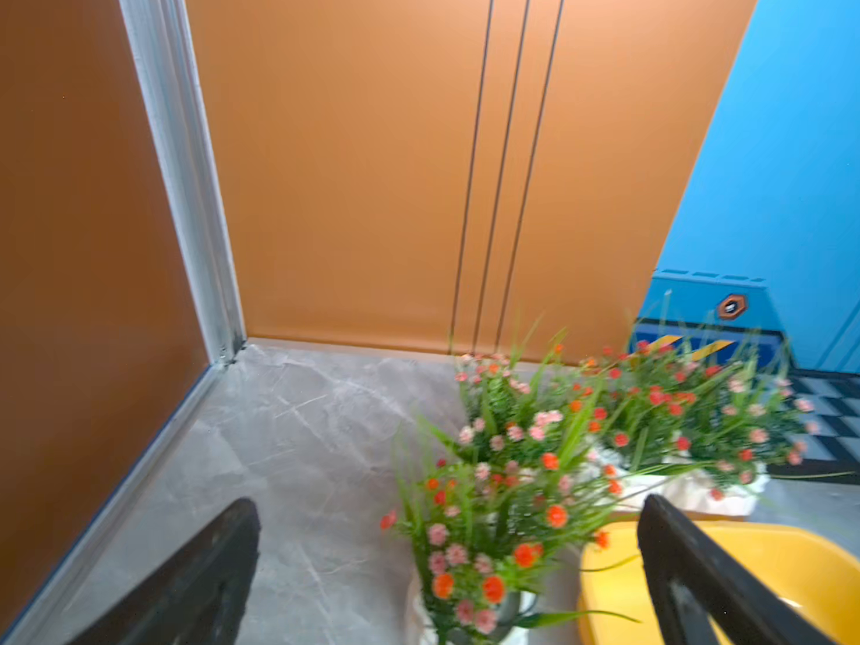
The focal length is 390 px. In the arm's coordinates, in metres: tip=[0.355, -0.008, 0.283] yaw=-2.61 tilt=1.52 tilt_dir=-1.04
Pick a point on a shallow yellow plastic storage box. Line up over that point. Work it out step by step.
Shallow yellow plastic storage box: pixel (822, 582)
Spot straight below the gripper: below the image
Error right in the image ~ 0.341 m
Error up in the image ~ 0.120 m
Image right, in the arm's axes = (cos(yaw), sin(yaw)) = (cos(-2.61), sin(-2.61)) = (-0.862, -0.507)
Image up, in the arm's axes = (-sin(yaw), cos(yaw)) = (0.507, -0.862)
Move = error right * image right + error up * image up = 0.341 * (-0.862, -0.507) + 0.120 * (0.507, -0.862) = (-0.233, -0.276) m
New position = tip + move = (0.355, -0.008) + (-0.233, -0.276) = (0.122, -0.284) m
Length of the move = sqrt((-0.233)**2 + (-0.276)**2) = 0.361 m
Already lined up (within 0.02 m)? 0.361 >= 0.02, so no
